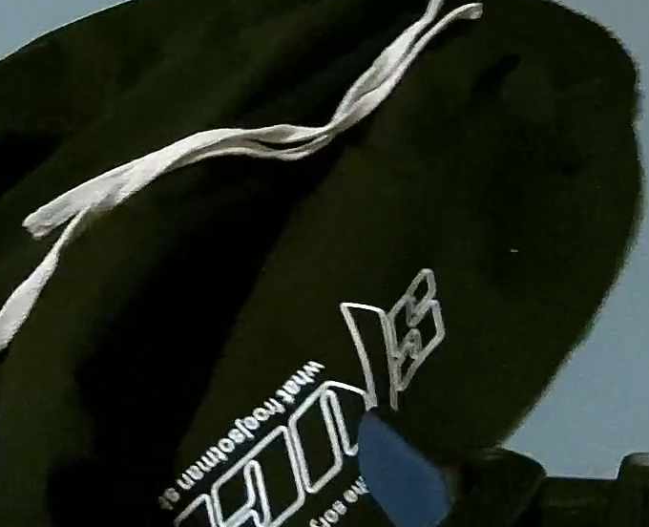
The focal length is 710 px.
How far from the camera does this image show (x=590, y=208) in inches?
11.43

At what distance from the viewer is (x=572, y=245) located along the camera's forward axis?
0.282m

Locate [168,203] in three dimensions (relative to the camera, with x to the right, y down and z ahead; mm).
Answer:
(-60, -23, 270)

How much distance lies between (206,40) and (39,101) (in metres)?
0.099

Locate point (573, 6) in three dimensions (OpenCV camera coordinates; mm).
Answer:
(165, -160, 415)

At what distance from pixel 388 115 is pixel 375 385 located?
146mm

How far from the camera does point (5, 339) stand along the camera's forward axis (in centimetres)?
25.2

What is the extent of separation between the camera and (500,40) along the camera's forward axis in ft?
1.135

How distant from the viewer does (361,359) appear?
0.232 meters

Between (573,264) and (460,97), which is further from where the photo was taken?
(460,97)

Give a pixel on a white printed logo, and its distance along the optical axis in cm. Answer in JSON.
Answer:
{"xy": [330, 417], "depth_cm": 22.1}

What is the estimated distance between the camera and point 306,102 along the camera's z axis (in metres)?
0.326

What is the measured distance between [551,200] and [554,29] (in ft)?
0.349

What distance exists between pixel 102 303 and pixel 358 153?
0.458 feet

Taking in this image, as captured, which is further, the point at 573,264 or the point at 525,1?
the point at 525,1

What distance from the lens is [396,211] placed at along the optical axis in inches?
11.07

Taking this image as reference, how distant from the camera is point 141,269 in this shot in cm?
24.3

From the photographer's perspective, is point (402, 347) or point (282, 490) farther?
point (402, 347)
